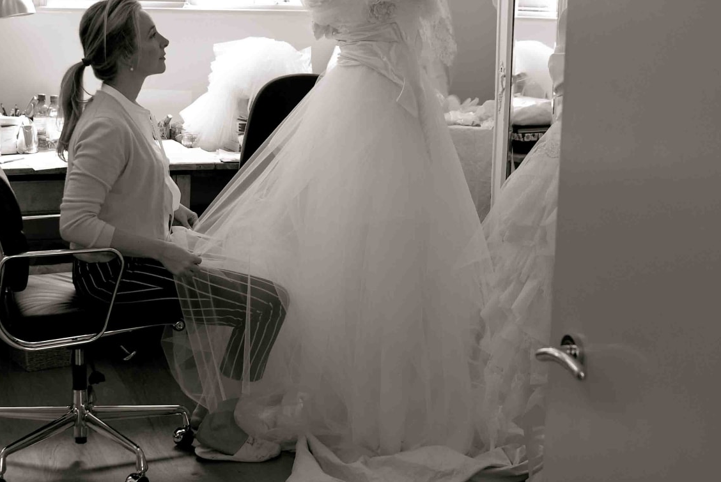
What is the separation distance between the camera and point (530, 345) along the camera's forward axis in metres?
2.48

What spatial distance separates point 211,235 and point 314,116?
47 cm

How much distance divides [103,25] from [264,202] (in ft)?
2.22

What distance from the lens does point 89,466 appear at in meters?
2.88

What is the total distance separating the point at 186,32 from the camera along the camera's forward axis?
4501mm

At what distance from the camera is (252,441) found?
9.62ft

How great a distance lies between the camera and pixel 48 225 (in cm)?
390

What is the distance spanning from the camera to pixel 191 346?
283 cm

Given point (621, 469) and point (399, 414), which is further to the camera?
point (399, 414)

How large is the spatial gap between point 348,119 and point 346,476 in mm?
1022

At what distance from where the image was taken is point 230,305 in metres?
2.78

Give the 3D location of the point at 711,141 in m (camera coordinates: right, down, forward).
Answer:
(0.35, -0.10, 1.01)

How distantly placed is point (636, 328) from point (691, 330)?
0.29ft

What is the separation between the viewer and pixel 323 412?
291cm

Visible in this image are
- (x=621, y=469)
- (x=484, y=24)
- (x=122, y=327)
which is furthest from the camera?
(x=484, y=24)

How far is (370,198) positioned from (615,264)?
5.71 ft

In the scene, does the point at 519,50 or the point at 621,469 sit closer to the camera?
the point at 621,469

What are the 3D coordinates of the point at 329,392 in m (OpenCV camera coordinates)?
(-0.09, 0.43, 2.91)

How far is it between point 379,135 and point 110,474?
122 centimetres

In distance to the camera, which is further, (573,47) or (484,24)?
(484,24)

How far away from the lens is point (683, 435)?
107 centimetres

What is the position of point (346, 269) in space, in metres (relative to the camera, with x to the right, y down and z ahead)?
(-0.04, 0.08, 2.86)

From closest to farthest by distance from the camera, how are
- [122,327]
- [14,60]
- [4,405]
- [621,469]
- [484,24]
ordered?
[621,469], [122,327], [4,405], [14,60], [484,24]
